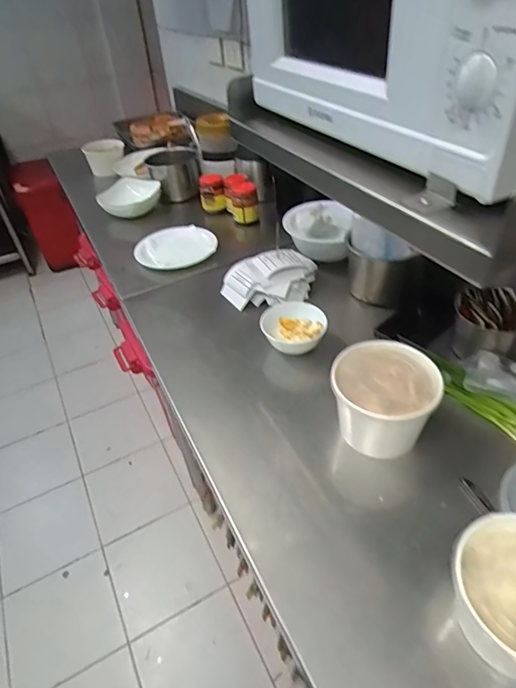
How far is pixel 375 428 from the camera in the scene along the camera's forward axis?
0.594 m

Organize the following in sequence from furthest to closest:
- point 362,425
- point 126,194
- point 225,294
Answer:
1. point 126,194
2. point 225,294
3. point 362,425

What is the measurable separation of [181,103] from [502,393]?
5.632ft

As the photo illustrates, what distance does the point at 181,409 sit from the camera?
707mm

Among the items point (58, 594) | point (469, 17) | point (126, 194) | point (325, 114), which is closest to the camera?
point (469, 17)

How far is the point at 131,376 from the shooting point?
1.884 meters

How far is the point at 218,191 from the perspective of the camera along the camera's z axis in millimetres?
1170

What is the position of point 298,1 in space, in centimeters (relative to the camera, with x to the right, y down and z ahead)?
(4.8, -41.0, 53.5)

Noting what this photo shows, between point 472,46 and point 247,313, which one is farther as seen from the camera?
point 247,313

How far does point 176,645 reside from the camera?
4.008 feet

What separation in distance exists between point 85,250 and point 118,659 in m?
1.338

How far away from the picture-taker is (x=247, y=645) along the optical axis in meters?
1.195

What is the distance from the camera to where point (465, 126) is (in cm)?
36.4

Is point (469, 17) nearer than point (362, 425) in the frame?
Yes

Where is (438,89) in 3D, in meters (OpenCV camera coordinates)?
(0.150, -0.212, 0.372)

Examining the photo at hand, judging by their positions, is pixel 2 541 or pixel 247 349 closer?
pixel 247 349

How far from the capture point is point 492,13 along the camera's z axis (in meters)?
0.311

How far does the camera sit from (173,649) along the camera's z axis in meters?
1.214

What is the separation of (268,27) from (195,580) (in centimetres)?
143.6

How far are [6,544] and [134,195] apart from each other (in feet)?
3.868

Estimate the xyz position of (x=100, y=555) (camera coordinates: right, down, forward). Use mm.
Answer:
(-495, 664, 1403)

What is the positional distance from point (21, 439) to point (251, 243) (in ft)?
4.219

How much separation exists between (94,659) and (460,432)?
1166mm
